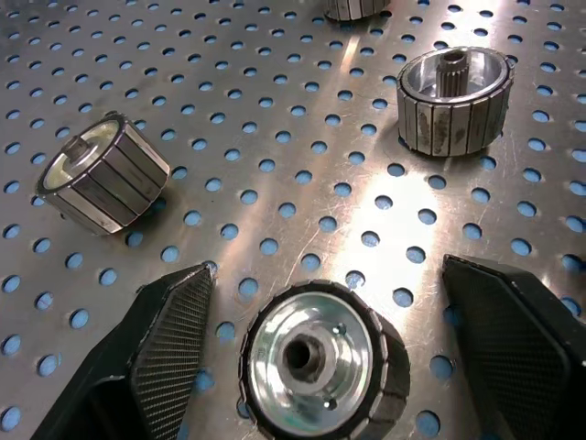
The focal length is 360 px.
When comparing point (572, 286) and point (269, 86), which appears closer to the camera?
point (572, 286)

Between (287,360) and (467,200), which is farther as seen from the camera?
(467,200)

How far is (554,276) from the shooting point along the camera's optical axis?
0.341ft

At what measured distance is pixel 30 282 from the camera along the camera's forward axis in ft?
0.41

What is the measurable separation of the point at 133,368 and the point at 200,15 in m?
0.20

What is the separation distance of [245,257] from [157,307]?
0.153 feet

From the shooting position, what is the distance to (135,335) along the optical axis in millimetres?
68

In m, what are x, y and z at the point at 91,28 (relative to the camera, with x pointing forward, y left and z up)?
(0.207, 0.118, 0.113)

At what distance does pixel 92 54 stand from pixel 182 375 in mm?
190

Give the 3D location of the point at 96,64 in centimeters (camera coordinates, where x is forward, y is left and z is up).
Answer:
(19.0, 10.5, 8.5)

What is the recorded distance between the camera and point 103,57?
0.642 ft

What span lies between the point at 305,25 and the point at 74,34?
0.447 feet

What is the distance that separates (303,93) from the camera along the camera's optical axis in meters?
0.16

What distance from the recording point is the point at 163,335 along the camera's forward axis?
73mm

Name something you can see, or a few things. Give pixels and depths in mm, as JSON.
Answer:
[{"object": "rollers", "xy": [317, 366], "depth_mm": 82}]

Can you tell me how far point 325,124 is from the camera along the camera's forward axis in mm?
145

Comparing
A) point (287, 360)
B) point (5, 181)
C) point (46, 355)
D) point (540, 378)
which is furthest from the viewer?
point (5, 181)

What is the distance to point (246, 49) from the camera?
177 mm
